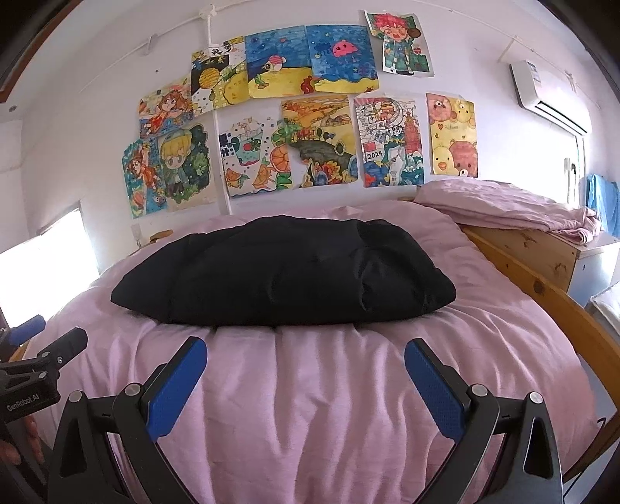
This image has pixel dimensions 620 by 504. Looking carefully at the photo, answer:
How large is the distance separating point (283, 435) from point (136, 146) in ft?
3.784

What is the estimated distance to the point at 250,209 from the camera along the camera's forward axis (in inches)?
35.84

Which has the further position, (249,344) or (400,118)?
(400,118)

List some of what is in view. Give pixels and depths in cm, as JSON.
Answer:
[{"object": "pink bedcover", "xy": [310, 387], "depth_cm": 20.1}]

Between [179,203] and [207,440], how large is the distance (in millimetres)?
960

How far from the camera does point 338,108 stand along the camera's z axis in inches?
28.83

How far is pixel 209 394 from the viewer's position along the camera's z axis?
0.622 feet

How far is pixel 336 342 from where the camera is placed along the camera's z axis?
0.835 ft

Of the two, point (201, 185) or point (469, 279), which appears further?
point (201, 185)

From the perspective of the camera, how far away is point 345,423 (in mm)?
166

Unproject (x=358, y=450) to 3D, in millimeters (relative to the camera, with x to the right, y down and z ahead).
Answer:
(41, 144, 143)

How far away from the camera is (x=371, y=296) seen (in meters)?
0.260

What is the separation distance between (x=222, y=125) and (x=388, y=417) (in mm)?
974

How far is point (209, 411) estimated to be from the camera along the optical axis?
174 mm

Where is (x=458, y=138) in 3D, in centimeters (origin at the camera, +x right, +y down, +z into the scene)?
(65.2, -55.5, 75.3)

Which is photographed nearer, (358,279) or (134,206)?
(358,279)

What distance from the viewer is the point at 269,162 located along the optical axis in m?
0.827

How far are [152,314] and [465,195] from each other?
754 mm
